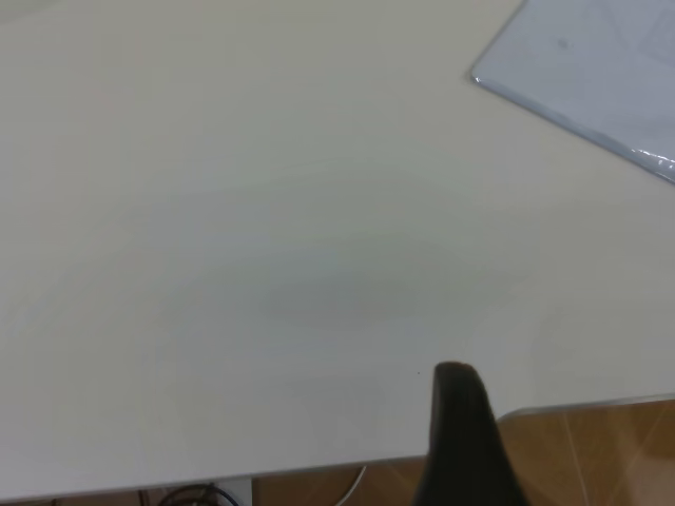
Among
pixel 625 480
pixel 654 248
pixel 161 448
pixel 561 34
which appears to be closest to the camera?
pixel 161 448

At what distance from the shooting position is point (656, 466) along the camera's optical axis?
126.0 cm

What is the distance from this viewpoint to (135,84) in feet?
1.865

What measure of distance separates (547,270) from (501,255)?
3.6 centimetres

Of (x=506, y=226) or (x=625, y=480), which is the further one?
(x=625, y=480)

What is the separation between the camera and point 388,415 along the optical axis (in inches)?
17.50

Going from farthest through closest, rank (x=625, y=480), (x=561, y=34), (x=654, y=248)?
(x=625, y=480), (x=561, y=34), (x=654, y=248)

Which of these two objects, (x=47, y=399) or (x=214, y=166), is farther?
(x=214, y=166)

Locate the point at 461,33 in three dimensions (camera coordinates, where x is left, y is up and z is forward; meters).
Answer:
(-0.107, 0.209, 0.597)

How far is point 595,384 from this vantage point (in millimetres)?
456

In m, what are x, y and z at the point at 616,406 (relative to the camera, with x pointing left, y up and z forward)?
(-0.192, -0.103, 0.460)

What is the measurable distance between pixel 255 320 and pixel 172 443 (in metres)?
0.100

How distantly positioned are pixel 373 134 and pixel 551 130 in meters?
0.149

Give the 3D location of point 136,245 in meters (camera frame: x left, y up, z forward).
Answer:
(0.160, 0.012, 0.500)

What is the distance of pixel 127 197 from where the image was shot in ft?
1.702

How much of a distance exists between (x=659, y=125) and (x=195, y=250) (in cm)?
39.9

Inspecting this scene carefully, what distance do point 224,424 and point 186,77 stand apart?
309 mm

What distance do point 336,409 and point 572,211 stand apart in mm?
244

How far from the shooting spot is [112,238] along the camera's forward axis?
502 mm

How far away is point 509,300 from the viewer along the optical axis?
48.2 cm

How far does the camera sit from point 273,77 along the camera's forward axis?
573 millimetres

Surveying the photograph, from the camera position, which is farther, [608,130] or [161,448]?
[608,130]

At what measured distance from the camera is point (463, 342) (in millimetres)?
468
